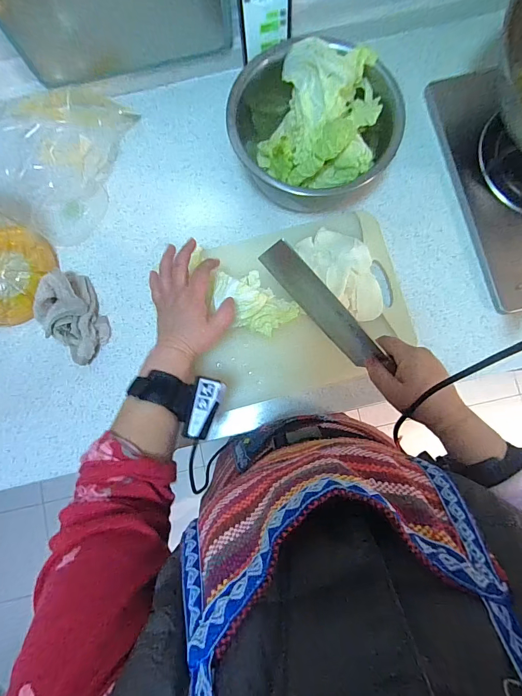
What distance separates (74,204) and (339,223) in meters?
0.42

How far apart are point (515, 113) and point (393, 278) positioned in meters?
0.24

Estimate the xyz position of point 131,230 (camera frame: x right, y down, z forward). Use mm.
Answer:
(-206, -186, 559)

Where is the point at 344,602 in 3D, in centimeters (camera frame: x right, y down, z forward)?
(4.0, 12.4, 17.2)

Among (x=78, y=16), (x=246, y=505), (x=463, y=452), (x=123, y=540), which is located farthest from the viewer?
(x=78, y=16)

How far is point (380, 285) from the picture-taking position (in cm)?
52.4

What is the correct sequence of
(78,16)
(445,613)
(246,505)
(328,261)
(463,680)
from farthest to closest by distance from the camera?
(78,16), (328,261), (246,505), (445,613), (463,680)

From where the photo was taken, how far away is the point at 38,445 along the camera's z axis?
0.52 meters

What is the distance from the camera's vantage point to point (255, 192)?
1.847ft

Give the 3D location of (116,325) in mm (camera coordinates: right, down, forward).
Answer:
(-219, -33, 536)

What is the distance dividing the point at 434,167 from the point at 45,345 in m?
0.67

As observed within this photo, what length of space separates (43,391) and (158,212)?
1.070 ft

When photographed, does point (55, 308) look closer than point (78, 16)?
Yes

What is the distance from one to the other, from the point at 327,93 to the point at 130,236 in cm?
34.5

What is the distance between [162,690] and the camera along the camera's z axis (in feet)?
0.54

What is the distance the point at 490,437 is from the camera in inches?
13.31

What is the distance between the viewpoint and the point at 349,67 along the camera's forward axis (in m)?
0.46

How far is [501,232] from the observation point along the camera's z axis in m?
0.81

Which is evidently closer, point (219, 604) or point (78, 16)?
point (219, 604)

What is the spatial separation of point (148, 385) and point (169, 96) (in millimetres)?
518

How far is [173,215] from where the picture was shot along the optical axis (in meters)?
0.56

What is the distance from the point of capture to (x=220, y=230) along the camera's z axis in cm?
55.5

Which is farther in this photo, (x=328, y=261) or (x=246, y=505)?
(x=328, y=261)
